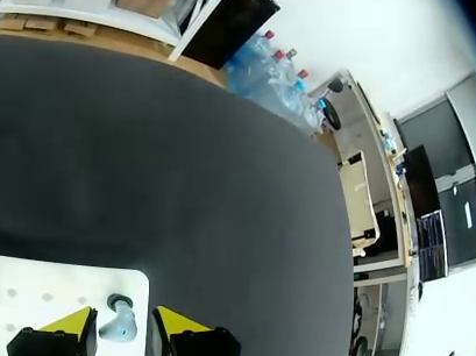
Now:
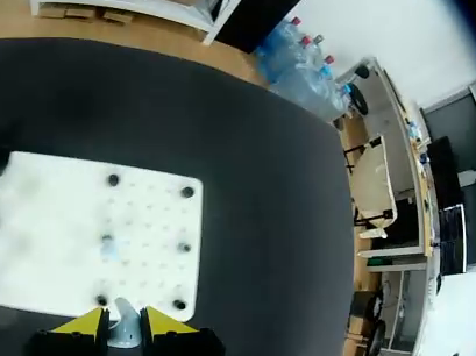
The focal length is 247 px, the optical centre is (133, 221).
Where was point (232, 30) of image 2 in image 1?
[200, 45]
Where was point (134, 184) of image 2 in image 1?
[15, 291]
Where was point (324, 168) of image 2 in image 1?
[327, 208]
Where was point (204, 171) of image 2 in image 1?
[154, 249]
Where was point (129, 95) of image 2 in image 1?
[23, 112]
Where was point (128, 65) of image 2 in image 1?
[34, 63]
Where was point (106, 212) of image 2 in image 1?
out of view
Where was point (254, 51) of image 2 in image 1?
[223, 67]
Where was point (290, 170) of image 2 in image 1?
[290, 221]
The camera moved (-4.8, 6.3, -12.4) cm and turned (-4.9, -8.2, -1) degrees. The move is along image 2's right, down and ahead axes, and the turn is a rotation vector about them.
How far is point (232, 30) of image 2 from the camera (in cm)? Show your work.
Same point in image 1: (200, 45)
Lens distortion: too large to triangulate
Depth ≈ 117.2 cm
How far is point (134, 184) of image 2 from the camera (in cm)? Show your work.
Same point in image 1: (15, 291)
Lens distortion: too large to triangulate
Depth ≈ 25.1 cm
